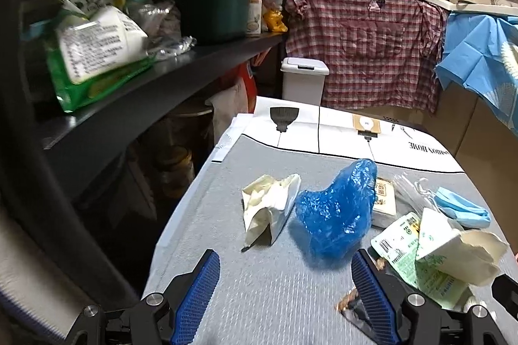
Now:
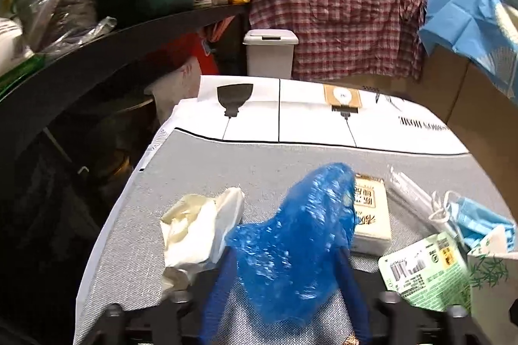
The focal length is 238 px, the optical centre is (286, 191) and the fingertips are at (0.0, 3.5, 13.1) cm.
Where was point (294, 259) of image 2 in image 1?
[342, 207]
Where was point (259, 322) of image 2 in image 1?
[309, 257]
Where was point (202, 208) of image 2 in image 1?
[271, 186]
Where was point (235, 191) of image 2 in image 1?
[297, 176]
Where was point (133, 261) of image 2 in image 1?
[219, 214]
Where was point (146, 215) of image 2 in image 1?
[227, 188]
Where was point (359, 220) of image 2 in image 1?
[376, 200]
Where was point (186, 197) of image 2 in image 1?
[264, 177]
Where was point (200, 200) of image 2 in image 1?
[271, 180]
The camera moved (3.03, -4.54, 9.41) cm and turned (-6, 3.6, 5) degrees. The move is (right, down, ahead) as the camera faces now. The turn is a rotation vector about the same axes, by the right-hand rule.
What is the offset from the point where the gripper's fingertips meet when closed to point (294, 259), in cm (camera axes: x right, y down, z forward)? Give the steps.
Same point in image 1: (342, 207)
Lens distortion: small
Without the rotation = (342, 207) rotated by (6, -3.6, -5) degrees = (326, 178)
Shift in y = 178 - 259 = -81 px
Pixels from centre = 178 - 191 = -13 px
Depth = (focal length × move down - pixels from centre × move ahead) / shift = (238 × (-4.54) - (-13) × 9.41) / (-81) = (-1080.52 - (-122.33)) / (-81) = -958.19 / (-81) = 11.8 cm
Right of the camera = (x - centre x) × depth / focal length = (294 - 286) × 11.8 / 238 = 0.4 cm
Down from the camera = (y - centre y) × depth / focal length = (259 - 191) × 11.8 / 238 = 3.4 cm
From the fingertips = (right, down, depth) - fingertips = (0.4, 3.4, 11.8) - (0.0, 3.5, 13.1) = (0.4, -0.1, -1.3) cm
If I closed now, would that point be between the fingertips? yes
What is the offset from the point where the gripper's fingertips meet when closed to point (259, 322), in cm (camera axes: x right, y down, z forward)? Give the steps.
Same point in image 1: (309, 257)
Lens distortion: too large to triangulate
Depth by eye ≈ 13.8 cm
Right of the camera ≈ -1.8 cm
Down from the camera ≈ 8.6 cm
From the fingertips = (right, down, depth) - fingertips = (-1.8, 8.6, 13.8) - (0.0, 3.5, 13.1) = (-1.8, 5.1, 0.7) cm
If I closed now, would that point be between the fingertips? no
